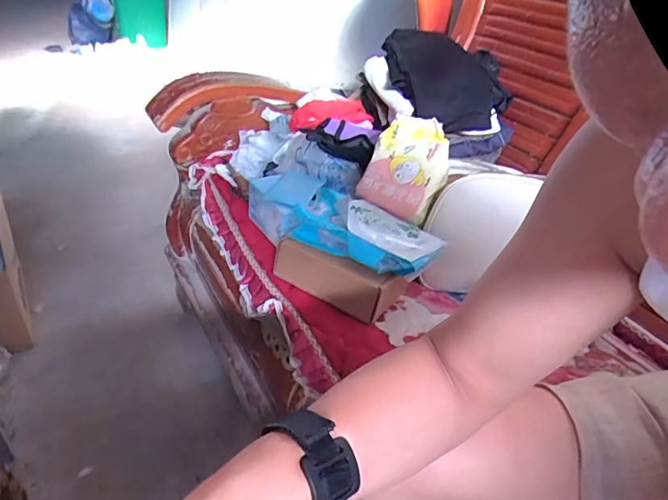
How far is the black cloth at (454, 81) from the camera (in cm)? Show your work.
Edges: (381, 46), (512, 98)
True span ≈ 28.8 cm
Span in the image = sqrt((512 - 381)^2 + (98 - 46)^2) = 141 px
Focal length ≈ 480 px
Distance = focal length * true span / span in the image = 480 * 28.8 / 141 = 98.0 cm
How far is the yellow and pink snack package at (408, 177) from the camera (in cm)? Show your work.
Edges: (434, 118), (387, 212)
True span ≈ 17.3 cm
Span in the image = sqrt((434 - 387)^2 + (212 - 118)^2) = 105 px
Distance = focal length * true span / span in the image = 480 * 17.3 / 105 = 79.1 cm
